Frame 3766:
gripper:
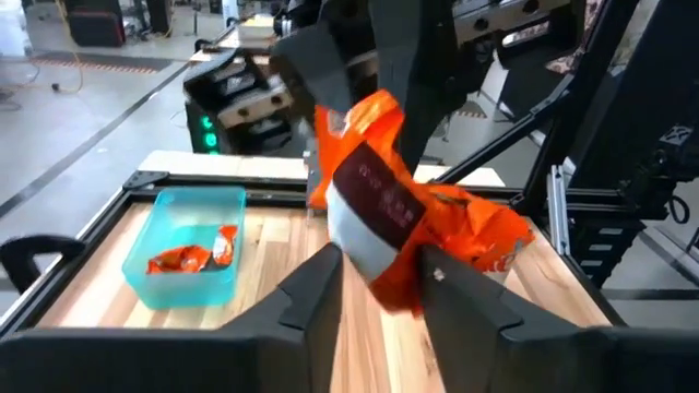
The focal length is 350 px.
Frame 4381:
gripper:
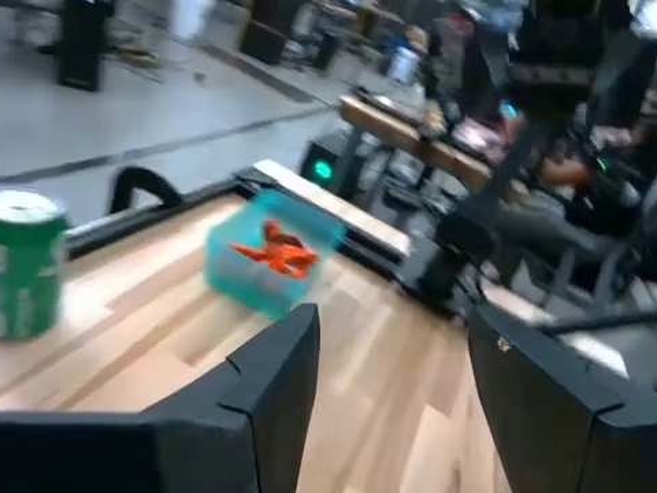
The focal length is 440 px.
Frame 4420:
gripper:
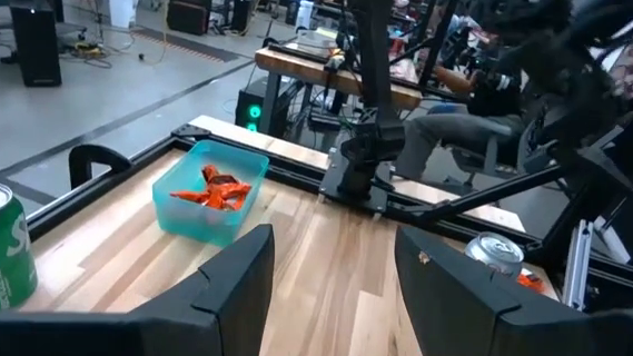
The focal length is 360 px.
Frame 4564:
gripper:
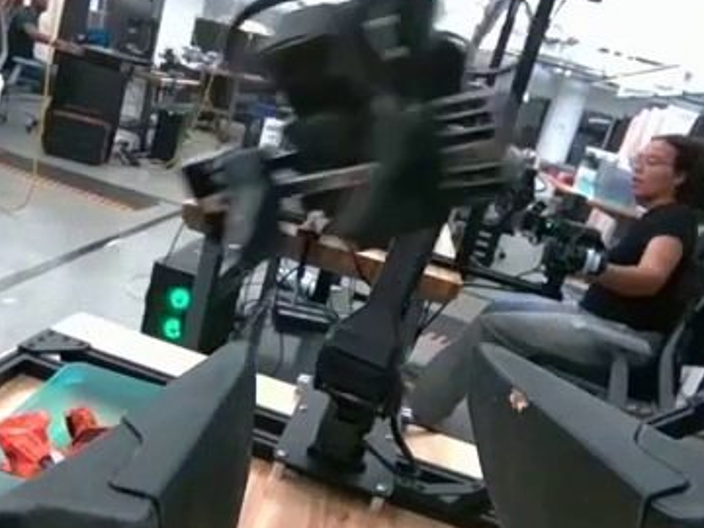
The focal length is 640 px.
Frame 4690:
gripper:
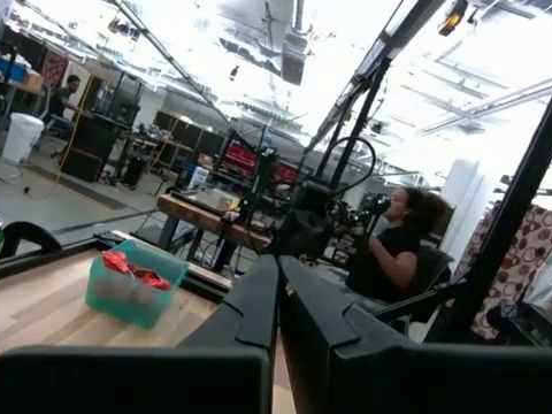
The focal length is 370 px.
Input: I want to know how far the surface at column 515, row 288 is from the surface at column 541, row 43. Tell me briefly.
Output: About 83.1 inches.
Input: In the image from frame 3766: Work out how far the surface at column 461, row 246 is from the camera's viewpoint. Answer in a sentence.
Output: The camera is 4.4 inches from the surface at column 461, row 246.
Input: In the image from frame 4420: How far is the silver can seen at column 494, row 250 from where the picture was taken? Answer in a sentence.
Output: It's 17.2 inches away.
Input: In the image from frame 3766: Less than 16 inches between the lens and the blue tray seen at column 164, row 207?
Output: no
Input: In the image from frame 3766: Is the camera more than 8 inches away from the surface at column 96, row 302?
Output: yes
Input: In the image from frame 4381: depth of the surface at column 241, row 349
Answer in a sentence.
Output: It's roughly 3.2 inches from the lens.
